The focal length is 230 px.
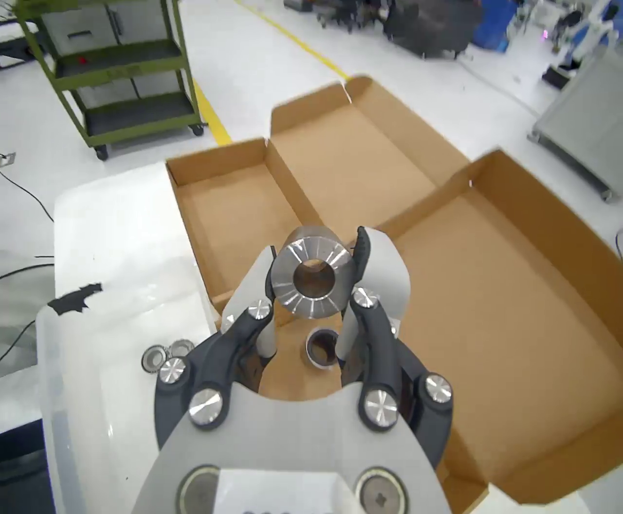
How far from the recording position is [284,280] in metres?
0.11

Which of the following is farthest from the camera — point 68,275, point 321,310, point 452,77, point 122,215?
point 452,77

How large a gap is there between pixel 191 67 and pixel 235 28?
116.7cm

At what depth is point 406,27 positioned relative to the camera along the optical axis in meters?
2.71

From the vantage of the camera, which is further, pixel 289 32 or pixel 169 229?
pixel 289 32

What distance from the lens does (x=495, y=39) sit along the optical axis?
10.747 feet

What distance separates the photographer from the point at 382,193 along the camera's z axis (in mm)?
401

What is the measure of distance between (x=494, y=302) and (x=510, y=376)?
84 mm

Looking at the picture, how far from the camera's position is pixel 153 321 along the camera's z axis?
36.1 centimetres

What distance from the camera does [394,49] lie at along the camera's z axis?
2817mm

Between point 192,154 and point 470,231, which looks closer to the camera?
point 470,231

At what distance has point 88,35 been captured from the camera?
3.692ft

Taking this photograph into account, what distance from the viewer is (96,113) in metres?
1.38

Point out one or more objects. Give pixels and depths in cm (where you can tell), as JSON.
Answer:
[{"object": "thick metal cylinder", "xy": [312, 309], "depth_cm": 10.7}, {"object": "smaller ring", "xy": [320, 348]}]

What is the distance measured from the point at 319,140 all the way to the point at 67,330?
21.34 inches

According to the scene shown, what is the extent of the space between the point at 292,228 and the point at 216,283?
17.2 centimetres

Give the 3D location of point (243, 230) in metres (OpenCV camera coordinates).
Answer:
(-0.117, -0.032, 0.451)

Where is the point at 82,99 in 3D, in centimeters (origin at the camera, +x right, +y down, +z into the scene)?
(-137.7, -92.2, 135.0)
